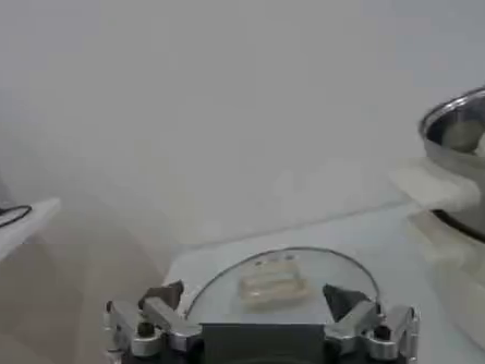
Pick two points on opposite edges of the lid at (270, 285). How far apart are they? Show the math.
Actual size ≈ 27.4 cm
Edge pixels: (207, 285), (376, 285)
Apparent size = 376 - 207 = 169 px
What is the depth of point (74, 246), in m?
0.82
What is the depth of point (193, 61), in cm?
62.2
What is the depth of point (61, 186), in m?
0.76
